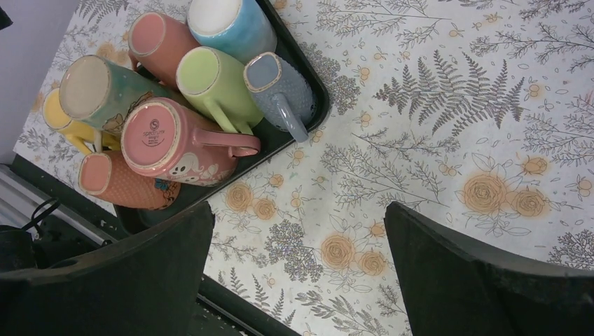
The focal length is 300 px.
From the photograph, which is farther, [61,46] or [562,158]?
[61,46]

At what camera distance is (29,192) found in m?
0.525

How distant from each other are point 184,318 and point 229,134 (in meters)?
0.248

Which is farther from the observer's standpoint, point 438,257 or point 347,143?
point 347,143

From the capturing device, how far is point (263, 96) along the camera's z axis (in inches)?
12.46

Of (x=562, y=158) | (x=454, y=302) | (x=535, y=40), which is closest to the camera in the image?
(x=454, y=302)

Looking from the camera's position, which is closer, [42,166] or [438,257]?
[438,257]

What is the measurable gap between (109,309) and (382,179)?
1.044ft

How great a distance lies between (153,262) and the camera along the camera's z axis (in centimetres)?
9.0

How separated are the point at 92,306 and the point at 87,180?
35.0 cm

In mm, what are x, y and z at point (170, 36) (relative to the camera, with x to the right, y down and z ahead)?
(-151, -157, 351)

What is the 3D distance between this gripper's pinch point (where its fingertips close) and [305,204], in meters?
0.229

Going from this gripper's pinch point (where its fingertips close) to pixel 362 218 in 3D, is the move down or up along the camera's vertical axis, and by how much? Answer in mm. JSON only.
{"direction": "down", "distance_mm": 36}

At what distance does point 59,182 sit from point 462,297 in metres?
0.631

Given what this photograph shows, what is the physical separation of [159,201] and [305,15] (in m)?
0.322

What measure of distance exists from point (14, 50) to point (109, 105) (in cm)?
42.1

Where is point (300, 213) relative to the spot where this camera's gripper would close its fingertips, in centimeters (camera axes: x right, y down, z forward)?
(0.1, 3.4, 22.8)

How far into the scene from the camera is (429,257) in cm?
9.8

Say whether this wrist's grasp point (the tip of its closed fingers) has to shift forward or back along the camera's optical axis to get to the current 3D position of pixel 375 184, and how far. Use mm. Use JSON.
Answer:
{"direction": "forward", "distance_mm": 206}

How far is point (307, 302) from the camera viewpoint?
14.18 inches

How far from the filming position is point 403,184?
34.6 cm

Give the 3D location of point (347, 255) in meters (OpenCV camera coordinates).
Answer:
(0.055, 0.098, 0.354)

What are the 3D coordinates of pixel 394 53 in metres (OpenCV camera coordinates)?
(0.115, -0.145, 0.370)

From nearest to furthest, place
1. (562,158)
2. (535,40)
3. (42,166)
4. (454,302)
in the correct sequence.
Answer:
(454,302) < (562,158) < (535,40) < (42,166)

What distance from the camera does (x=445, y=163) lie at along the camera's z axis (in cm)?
33.6

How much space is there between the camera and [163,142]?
0.310 metres

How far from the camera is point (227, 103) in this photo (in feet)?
1.116
